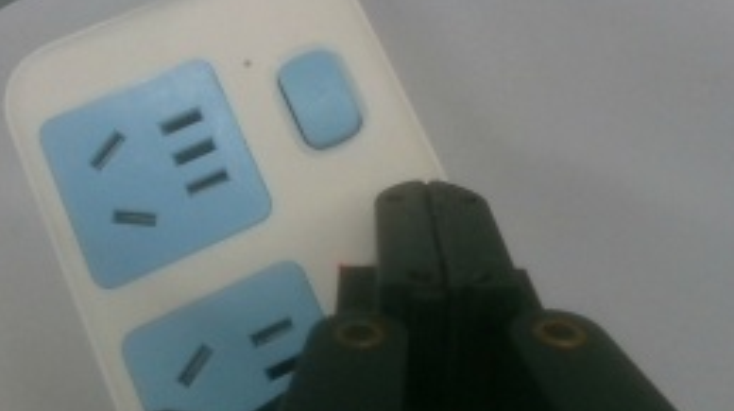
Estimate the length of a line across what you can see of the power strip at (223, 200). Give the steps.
Real span ~ 6.9 cm
Edges: (62, 265), (417, 123)
Apparent span = sqrt((417 - 62)**2 + (265 - 123)**2) = 382 px
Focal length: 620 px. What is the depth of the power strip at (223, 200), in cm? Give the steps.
Distance from the camera = focal length * real span / apparent span = 620 * 6.9 / 382 = 11.2 cm
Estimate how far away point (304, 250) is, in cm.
11.1
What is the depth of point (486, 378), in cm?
7.7
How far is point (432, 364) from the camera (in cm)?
7.6
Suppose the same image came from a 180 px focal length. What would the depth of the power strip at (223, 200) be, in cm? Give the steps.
Distance from the camera = focal length * real span / apparent span = 180 * 6.9 / 382 = 3.3 cm
